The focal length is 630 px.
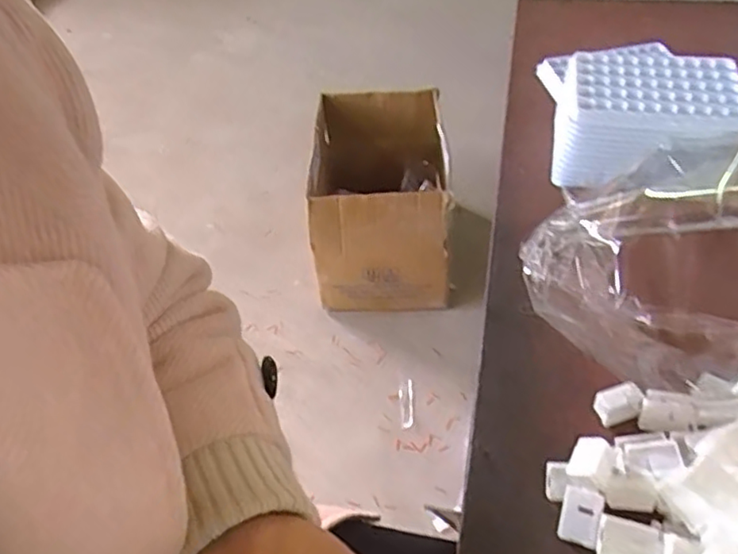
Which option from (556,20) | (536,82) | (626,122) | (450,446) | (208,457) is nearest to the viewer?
(208,457)

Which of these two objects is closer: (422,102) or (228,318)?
(228,318)

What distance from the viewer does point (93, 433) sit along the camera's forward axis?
0.23 m

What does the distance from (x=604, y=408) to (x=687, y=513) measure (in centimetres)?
7.3

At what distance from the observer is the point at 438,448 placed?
3.811ft

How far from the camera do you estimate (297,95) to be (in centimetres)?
192.9

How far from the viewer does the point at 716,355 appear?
0.38 meters

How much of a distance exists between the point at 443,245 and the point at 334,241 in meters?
0.21

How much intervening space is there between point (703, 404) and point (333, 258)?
2.985 feet

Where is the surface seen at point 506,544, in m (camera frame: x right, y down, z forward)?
(0.073, 0.142, 0.338)

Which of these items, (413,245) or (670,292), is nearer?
(670,292)

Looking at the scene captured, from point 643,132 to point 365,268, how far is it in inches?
31.86

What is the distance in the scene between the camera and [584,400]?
14.93 inches

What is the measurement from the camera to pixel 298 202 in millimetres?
1657

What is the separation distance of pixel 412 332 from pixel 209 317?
0.97 meters

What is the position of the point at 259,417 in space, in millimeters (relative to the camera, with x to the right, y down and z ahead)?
(-58, 74, 335)

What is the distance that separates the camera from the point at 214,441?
310mm

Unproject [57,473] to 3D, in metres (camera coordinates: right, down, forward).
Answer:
(-0.102, 0.064, 0.208)

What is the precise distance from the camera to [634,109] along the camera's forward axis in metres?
0.48

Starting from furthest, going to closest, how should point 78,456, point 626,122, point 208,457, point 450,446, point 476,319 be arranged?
point 476,319, point 450,446, point 626,122, point 208,457, point 78,456

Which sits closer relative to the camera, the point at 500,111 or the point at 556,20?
the point at 556,20

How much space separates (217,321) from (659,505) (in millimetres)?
266

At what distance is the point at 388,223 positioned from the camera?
118.5 cm
